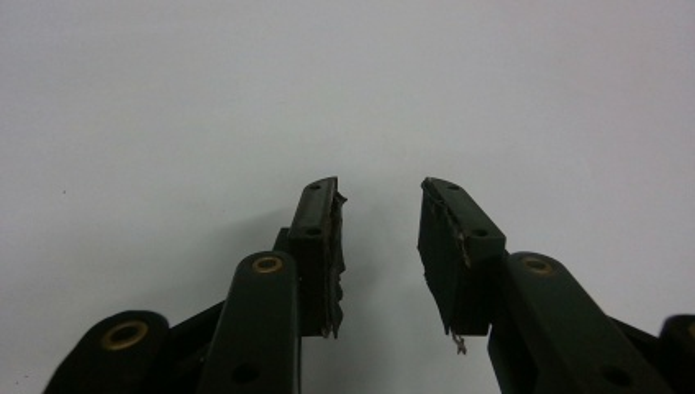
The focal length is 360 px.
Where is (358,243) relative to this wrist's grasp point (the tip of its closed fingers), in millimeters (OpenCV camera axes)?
(-6, 10, 23)

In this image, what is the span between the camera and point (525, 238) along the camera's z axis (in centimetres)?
14.6

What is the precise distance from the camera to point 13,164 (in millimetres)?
136

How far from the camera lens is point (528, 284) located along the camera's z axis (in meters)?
0.067

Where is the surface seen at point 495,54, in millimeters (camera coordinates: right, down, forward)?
(85, -82, 204)

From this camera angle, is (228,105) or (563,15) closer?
(228,105)

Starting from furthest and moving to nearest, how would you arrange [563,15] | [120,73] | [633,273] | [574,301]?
[563,15]
[120,73]
[633,273]
[574,301]

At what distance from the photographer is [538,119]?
18.2 centimetres

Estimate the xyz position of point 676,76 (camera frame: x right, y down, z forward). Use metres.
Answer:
(0.198, -0.073, 0.214)

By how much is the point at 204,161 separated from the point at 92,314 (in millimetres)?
66

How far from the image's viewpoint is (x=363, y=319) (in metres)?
0.123

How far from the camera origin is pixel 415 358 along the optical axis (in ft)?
0.390

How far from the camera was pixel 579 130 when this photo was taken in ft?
0.595

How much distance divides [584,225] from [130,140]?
197 mm

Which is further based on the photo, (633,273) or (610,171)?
(610,171)

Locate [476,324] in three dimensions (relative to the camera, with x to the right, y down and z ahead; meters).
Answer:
(0.029, 0.029, 0.080)

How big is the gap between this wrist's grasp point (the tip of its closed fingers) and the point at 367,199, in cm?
3.4

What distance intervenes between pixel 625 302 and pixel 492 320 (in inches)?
3.86

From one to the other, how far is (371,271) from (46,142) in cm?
14.0

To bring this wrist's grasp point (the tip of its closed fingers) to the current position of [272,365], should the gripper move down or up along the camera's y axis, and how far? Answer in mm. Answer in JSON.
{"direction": "down", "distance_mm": 17}

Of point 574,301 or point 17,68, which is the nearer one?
point 574,301

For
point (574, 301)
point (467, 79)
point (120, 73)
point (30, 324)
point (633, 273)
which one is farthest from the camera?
point (467, 79)

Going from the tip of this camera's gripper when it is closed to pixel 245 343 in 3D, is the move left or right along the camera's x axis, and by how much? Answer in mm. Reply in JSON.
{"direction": "left", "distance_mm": 25}

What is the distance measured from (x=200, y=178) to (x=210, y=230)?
2.4cm

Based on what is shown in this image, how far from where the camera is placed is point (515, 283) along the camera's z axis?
68 millimetres

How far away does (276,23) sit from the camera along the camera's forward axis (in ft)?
0.641

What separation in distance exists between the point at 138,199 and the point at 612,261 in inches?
7.53
